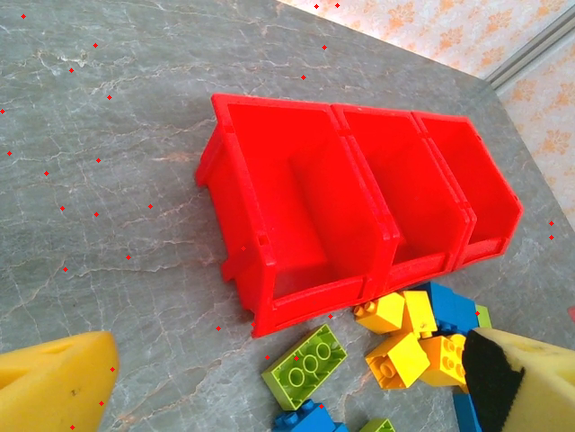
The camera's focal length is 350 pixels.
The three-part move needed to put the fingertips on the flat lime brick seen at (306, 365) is 1 cm to the right, 15 cm down and 13 cm forward.
